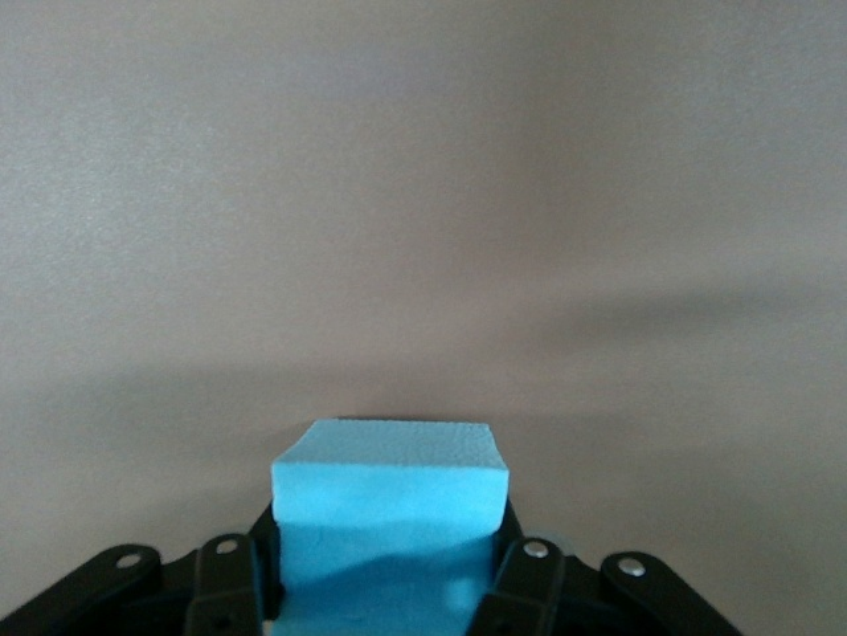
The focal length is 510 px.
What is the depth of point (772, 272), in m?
0.172
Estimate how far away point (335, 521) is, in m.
0.123
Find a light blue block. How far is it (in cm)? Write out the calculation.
Location: (389, 509)
Edge pixels: (281, 528), (496, 528)
Size in pixels = 496 - 281 = 215 px
Physical size: about 5.2 cm
Depth = focal length * physical size / size in pixels = 510 * 5.2 / 215 = 12.3 cm
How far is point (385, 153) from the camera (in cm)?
16.8
